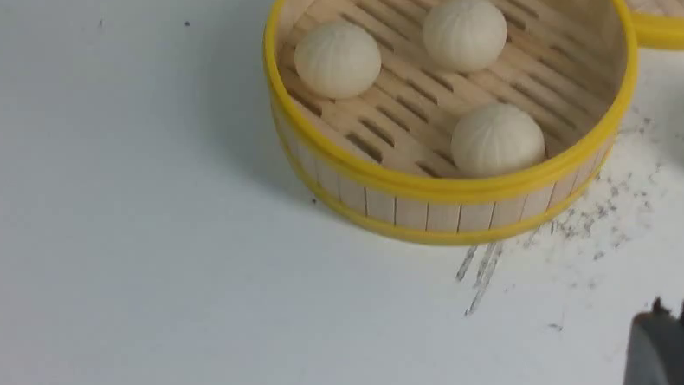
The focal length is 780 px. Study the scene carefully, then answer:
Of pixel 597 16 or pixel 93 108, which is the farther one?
pixel 93 108

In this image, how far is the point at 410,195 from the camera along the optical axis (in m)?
0.416

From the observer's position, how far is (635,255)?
454mm

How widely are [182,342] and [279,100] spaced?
0.480 feet

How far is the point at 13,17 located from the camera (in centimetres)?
59.0

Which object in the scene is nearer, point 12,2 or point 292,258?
point 292,258

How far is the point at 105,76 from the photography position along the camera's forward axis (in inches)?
21.81

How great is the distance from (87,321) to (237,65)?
0.202m

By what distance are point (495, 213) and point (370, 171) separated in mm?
76

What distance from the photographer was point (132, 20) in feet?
1.906

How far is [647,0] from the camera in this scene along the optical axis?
531 millimetres

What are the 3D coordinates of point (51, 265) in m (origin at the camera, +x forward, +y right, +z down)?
(0.476, -0.173, 0.044)

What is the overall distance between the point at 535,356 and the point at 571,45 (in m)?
0.203

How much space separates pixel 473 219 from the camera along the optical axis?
43.7 cm

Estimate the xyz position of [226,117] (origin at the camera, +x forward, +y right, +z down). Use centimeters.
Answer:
(52.7, -7.7, -5.0)

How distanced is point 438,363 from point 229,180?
17.5 cm

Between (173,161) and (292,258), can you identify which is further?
(173,161)

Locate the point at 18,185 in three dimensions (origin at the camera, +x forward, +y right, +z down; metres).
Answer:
(0.508, -0.205, -0.005)

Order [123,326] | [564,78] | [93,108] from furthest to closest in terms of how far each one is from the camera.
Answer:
[93,108], [564,78], [123,326]

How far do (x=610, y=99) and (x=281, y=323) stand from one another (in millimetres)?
236

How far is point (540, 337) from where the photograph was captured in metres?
0.432

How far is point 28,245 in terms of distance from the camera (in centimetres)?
48.5

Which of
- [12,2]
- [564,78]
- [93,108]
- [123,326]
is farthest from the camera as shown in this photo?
[12,2]
